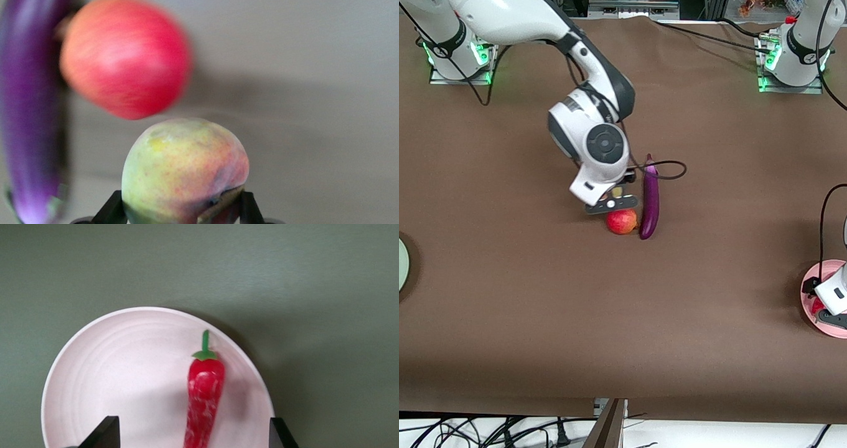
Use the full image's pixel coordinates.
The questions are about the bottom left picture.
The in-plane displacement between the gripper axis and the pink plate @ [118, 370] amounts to 7.2 cm to the left and 1.8 cm up.
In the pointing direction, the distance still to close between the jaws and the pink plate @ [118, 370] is 6.1 cm.
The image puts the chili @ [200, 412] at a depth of 19.4 cm.
